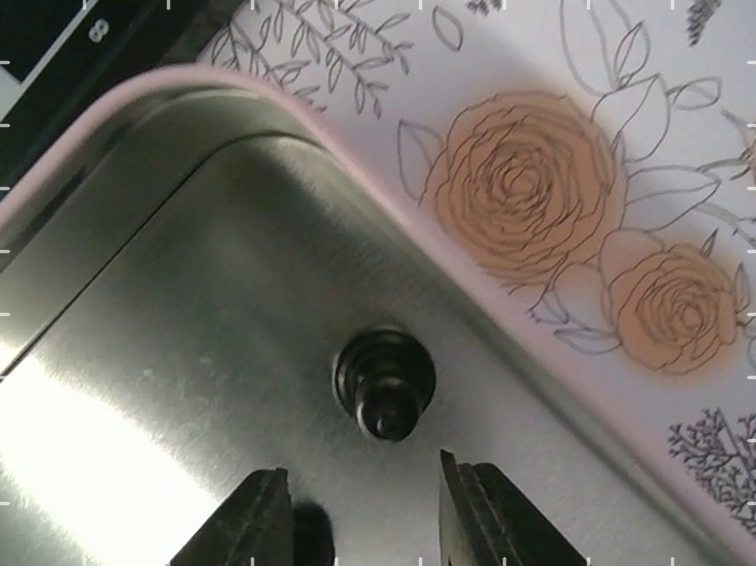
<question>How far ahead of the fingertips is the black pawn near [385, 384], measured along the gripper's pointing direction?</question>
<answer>about 1.6 cm</answer>
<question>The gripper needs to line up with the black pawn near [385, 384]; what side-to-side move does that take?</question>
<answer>0.1 cm to the right</answer>
